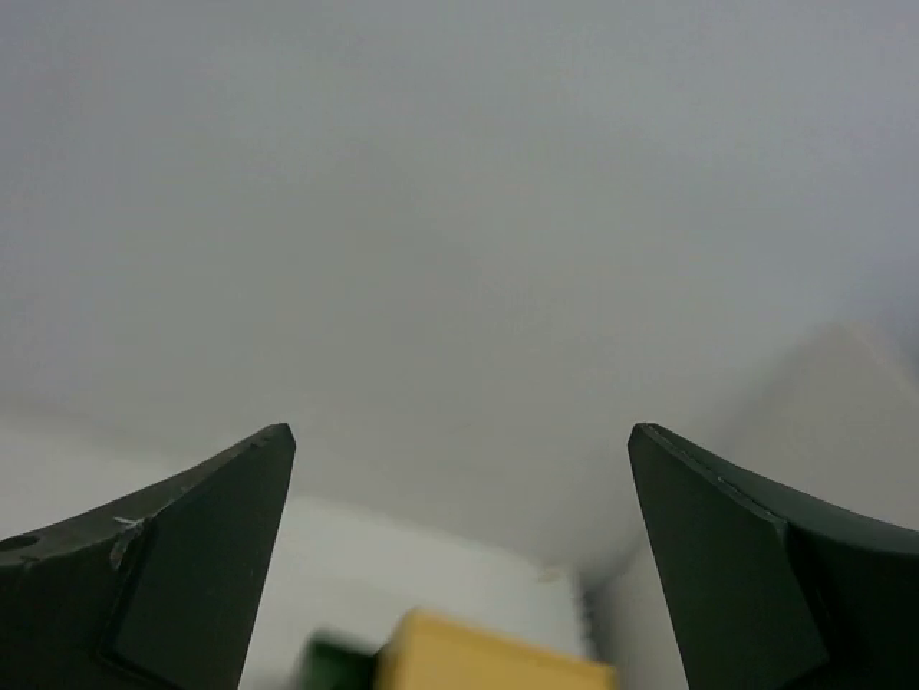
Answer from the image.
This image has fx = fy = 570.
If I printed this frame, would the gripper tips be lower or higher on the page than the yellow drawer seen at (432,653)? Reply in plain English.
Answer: The gripper tips are higher in the frame.
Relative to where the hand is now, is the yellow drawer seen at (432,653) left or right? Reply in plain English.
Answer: Measured against the claw, the yellow drawer lies left.
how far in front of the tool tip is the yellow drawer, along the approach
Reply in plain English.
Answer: The yellow drawer lies ahead of the gripper tips, along the gripper axis, by 0.046 metres.
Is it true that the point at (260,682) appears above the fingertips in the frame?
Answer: No.
